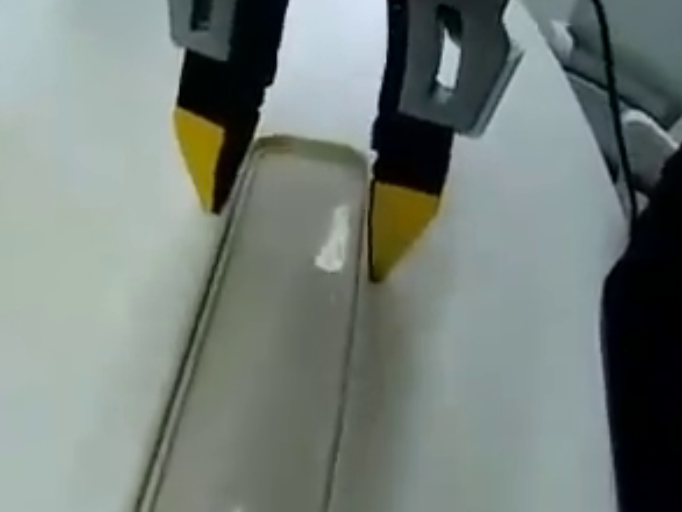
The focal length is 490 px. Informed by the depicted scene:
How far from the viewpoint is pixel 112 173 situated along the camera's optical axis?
0.204 metres

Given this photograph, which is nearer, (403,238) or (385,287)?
(403,238)

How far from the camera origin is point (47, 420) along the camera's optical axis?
125 millimetres

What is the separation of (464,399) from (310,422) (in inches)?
2.16

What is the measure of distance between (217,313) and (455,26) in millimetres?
117

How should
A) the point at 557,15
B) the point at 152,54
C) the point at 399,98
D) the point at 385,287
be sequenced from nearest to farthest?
the point at 399,98
the point at 385,287
the point at 152,54
the point at 557,15

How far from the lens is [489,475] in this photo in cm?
14.3

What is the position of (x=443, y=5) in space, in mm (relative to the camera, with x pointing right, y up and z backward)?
(30, 65, -115)

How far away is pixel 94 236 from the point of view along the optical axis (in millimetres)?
177

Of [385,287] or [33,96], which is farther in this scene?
[33,96]

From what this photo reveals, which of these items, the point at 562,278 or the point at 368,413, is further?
the point at 562,278

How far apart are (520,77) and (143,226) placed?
0.319 meters

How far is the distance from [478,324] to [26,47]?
354 mm

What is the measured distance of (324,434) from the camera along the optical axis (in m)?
0.140

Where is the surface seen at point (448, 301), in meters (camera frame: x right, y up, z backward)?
(0.041, -0.016, -0.187)

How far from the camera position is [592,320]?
19.9 cm

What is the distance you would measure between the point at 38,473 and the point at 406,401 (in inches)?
4.64

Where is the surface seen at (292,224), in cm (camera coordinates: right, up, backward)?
(-1.9, 1.2, -19.4)

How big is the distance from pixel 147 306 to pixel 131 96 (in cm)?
15.0

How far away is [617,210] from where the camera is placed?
266mm

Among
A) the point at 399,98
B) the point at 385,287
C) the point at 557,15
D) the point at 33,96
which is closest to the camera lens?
the point at 399,98

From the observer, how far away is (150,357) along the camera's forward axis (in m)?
0.147

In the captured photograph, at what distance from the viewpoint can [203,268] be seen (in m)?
0.175
